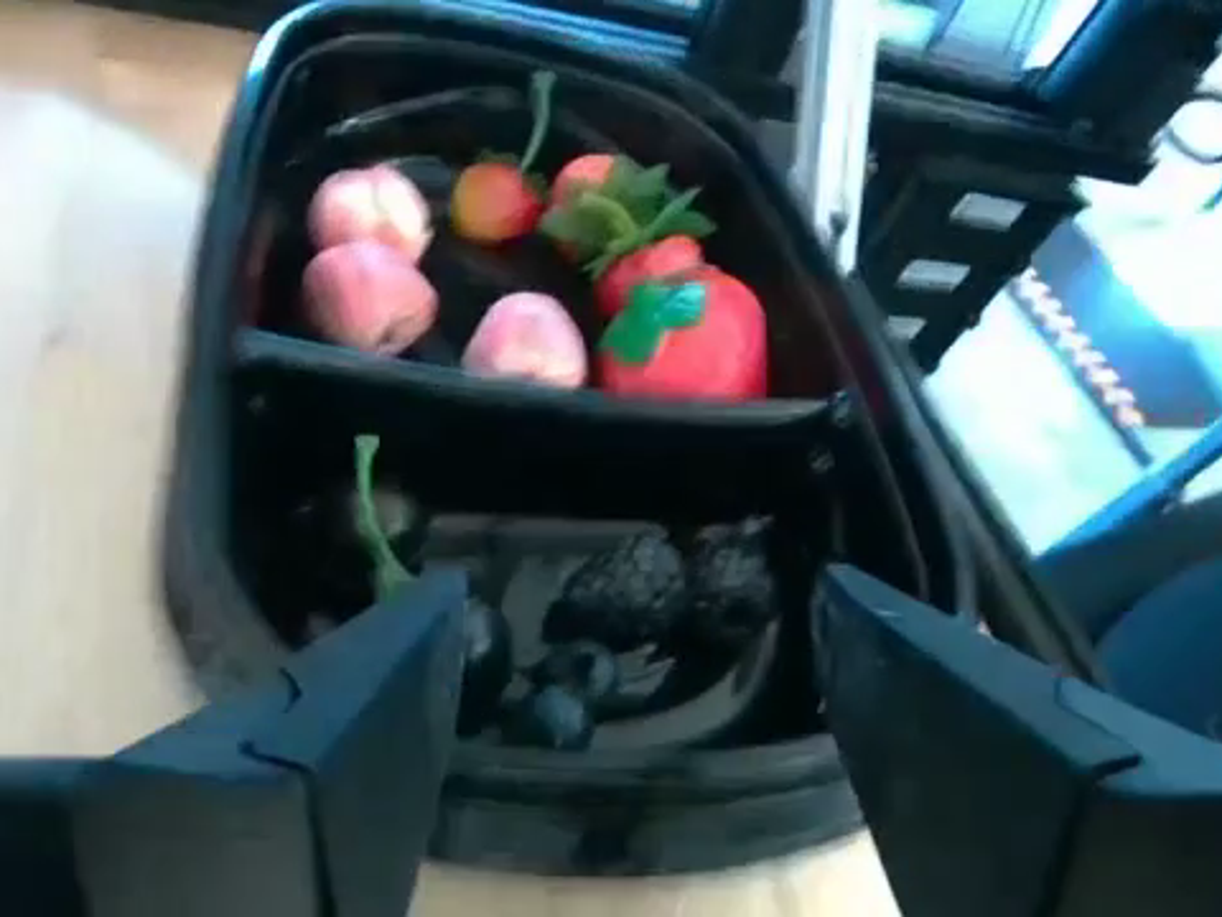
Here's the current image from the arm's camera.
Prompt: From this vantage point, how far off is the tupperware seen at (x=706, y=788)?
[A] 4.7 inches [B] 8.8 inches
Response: A

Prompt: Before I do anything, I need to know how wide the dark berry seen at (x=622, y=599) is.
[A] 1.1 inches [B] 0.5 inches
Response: A

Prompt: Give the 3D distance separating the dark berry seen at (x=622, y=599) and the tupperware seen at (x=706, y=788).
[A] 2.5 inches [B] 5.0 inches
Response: A

